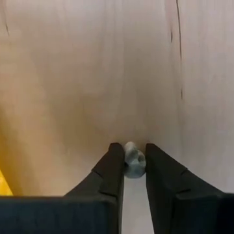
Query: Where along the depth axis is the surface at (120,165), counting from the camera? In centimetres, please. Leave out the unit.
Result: 8.0
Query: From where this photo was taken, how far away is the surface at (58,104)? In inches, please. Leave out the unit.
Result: 3.8
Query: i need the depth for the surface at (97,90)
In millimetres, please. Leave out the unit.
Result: 94
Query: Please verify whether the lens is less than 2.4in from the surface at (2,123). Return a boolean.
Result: False
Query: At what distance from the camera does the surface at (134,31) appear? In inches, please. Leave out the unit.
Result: 3.5
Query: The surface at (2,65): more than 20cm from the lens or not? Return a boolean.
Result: False
